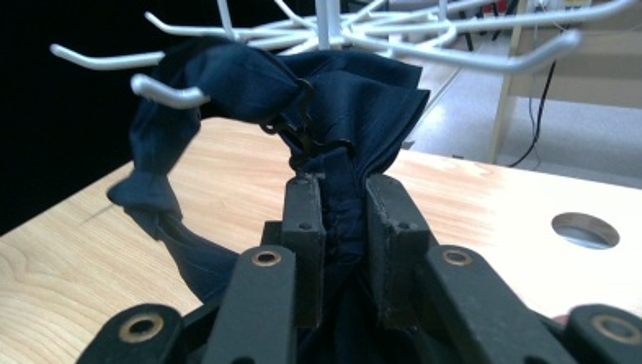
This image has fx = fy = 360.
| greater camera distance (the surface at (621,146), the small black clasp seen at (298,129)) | The surface at (621,146) |
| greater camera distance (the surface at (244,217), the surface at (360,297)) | The surface at (244,217) |
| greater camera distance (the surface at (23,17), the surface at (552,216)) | The surface at (23,17) |
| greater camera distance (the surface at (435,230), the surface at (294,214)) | The surface at (435,230) |
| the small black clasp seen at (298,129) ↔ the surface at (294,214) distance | 3.6 centimetres |
